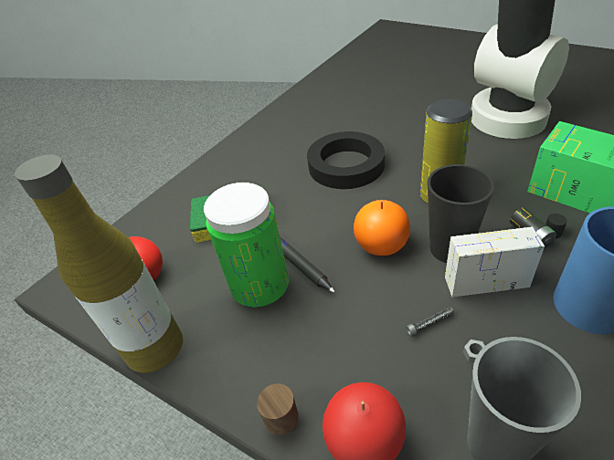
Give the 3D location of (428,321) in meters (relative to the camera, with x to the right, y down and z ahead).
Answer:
(0.126, 0.094, 0.453)

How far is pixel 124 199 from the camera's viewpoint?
2190mm

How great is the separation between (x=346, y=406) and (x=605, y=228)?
12.08 inches

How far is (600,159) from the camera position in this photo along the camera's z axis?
51.0 centimetres

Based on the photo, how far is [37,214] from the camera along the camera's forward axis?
217.7 centimetres

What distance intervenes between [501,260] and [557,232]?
5.09 inches

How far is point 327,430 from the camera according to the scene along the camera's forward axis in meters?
0.351

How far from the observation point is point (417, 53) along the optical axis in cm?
94.9

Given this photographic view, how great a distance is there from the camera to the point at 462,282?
1.527ft

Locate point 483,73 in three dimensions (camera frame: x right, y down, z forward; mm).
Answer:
(270, -238, 664)

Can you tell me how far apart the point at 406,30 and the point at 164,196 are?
28.21 inches

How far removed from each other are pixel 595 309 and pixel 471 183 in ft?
0.583

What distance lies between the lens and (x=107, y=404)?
4.686ft

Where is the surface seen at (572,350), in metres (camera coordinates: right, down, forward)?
(0.259, 0.118, 0.419)

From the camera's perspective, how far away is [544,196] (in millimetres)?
578

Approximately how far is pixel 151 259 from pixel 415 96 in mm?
552

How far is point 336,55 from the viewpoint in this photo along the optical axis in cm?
98.2

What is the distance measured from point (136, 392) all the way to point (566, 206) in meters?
1.349
